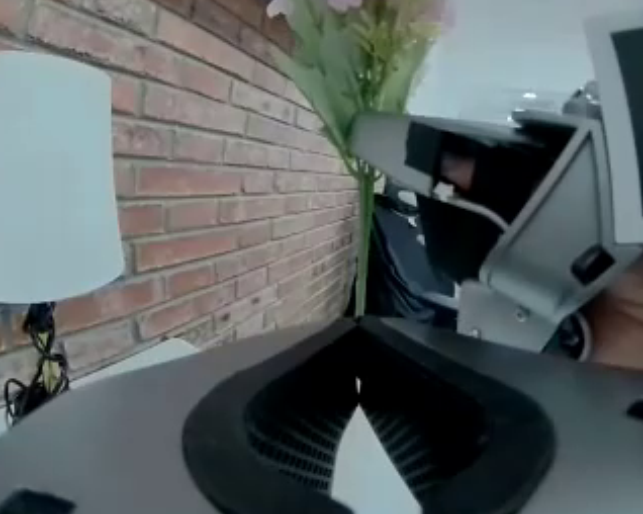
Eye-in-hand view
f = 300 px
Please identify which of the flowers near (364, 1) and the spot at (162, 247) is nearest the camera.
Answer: The flowers near (364, 1)
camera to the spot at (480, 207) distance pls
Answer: 9.9cm
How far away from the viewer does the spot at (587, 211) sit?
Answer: 6.0cm
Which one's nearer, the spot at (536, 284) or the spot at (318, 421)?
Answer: The spot at (536, 284)
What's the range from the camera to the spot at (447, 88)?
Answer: 263.6cm
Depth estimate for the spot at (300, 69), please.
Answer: 14.4cm
